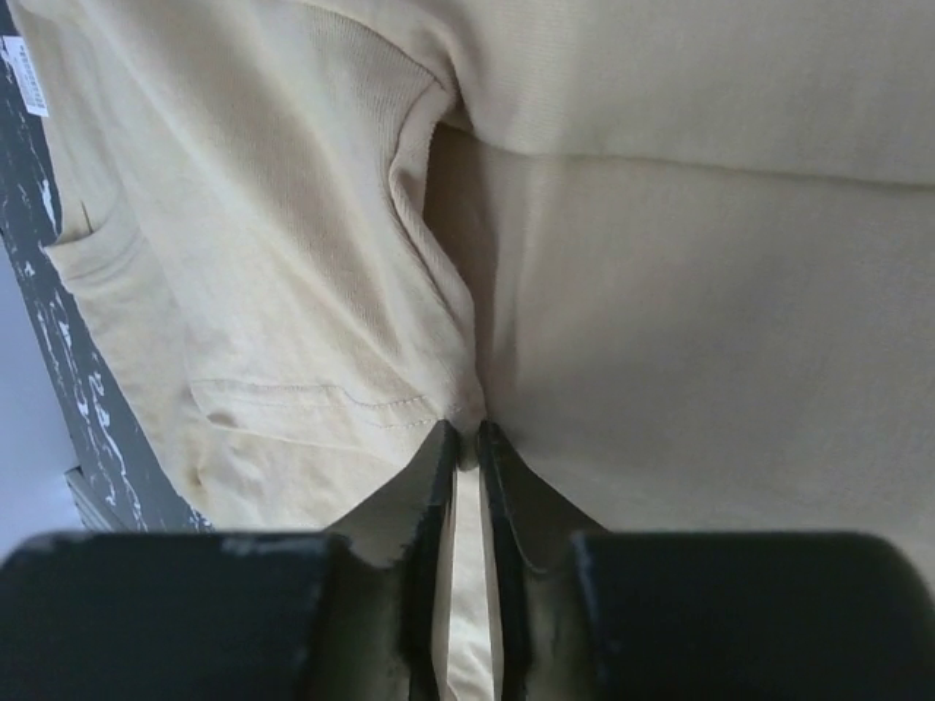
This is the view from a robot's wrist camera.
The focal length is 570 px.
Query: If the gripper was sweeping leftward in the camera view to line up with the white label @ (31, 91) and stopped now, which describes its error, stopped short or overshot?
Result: stopped short
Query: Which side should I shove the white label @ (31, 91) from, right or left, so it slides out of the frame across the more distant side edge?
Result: left
